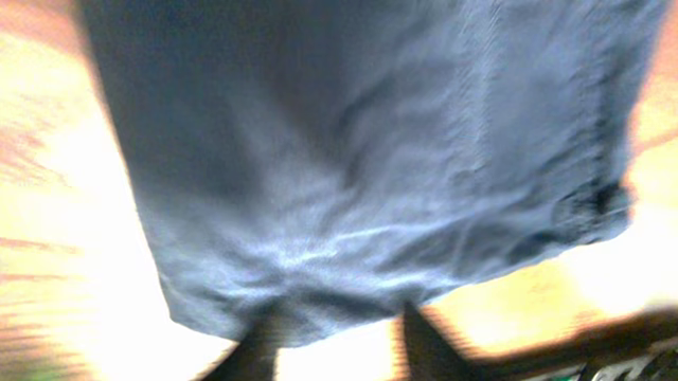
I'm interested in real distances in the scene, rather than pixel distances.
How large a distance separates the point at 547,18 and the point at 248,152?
163mm

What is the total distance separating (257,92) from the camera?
0.140 m

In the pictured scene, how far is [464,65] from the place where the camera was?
16.8 cm

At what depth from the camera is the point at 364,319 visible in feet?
0.686

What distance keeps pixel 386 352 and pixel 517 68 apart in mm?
192

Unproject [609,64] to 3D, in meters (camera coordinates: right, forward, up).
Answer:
(0.156, 0.199, 0.075)

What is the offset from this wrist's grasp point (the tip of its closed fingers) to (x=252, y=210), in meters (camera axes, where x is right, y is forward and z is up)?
(-0.040, 0.063, 0.025)

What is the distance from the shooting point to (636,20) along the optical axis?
0.627ft

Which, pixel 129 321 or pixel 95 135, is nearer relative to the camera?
pixel 95 135

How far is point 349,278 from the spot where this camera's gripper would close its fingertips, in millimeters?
101

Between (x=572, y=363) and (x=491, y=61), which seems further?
(x=572, y=363)

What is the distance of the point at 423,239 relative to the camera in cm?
20.2

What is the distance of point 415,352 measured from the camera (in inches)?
2.88

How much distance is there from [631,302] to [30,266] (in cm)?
45.8

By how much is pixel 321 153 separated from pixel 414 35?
0.222ft

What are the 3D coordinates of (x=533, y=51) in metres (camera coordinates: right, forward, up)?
(0.100, 0.179, 0.074)

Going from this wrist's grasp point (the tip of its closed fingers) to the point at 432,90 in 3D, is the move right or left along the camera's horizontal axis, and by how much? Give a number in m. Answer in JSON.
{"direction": "right", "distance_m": 0.045}

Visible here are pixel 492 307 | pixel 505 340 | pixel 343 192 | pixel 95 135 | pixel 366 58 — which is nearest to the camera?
pixel 95 135

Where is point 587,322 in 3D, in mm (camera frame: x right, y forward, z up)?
(227, 315, -121)

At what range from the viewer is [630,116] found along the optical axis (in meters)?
0.221

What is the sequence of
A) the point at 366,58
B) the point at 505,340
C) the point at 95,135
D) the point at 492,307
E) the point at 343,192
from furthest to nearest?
the point at 505,340
the point at 492,307
the point at 343,192
the point at 366,58
the point at 95,135

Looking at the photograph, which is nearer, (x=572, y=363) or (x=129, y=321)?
(x=129, y=321)

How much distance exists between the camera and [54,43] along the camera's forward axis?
11.2cm

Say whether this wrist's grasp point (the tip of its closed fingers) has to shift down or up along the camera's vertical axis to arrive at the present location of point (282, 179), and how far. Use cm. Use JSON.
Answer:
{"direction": "up", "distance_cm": 3.9}

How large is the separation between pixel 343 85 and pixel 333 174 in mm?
41

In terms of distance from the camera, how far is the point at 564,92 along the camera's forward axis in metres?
0.197

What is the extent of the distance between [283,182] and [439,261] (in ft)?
0.371
